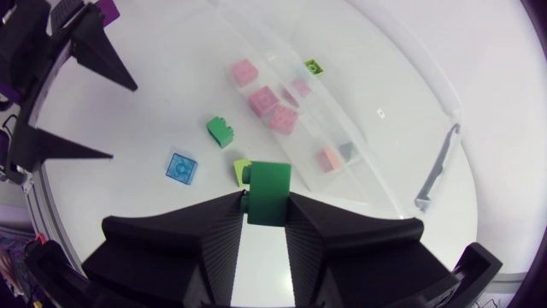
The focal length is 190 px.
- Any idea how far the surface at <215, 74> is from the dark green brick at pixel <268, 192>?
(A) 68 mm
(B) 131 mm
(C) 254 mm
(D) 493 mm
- C
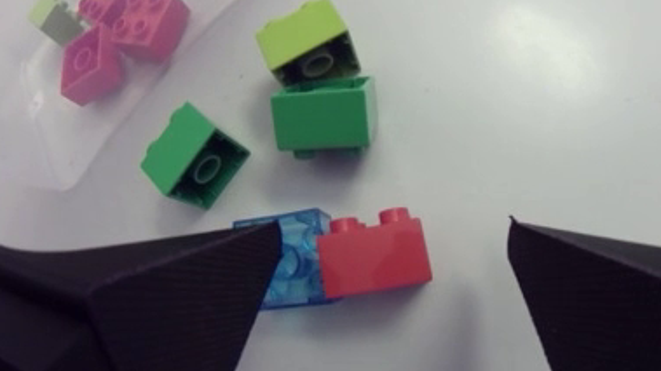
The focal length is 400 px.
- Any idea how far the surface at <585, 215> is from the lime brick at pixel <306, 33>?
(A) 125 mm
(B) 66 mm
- A
